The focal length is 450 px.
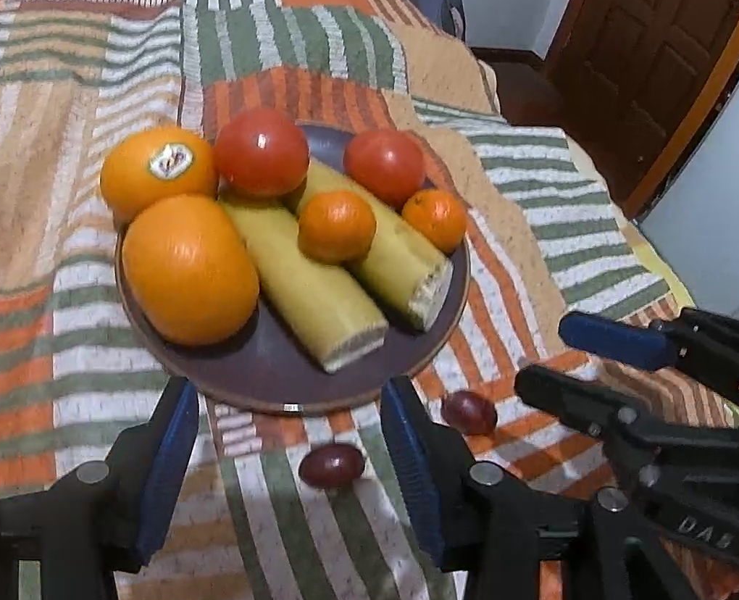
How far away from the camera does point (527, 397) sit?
16.5 centimetres

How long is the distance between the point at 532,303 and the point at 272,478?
17.8cm

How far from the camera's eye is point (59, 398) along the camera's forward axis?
0.533 ft

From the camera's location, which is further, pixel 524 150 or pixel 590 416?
pixel 524 150

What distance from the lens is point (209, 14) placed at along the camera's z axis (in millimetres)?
350

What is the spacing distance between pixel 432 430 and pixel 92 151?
29.1cm

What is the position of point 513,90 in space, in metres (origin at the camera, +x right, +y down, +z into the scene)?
(0.672, -0.904, 1.753)

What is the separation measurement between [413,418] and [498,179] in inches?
10.50

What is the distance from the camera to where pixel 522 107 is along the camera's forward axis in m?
1.694

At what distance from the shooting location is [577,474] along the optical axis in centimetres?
19.5

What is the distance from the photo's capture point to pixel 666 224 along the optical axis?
1.115 meters

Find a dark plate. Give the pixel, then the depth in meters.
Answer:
(291,372), 0.203 meters

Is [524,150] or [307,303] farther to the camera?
[524,150]

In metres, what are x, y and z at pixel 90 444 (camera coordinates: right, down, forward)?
(-0.116, 0.065, 0.156)

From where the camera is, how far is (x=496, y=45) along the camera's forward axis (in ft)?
5.829

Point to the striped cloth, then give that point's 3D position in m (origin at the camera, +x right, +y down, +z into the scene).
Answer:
(1,278), at (-0.208, -0.009, 0.191)

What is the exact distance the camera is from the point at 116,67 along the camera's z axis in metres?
0.299

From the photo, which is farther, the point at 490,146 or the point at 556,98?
the point at 556,98

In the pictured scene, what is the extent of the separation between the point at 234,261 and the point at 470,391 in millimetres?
125
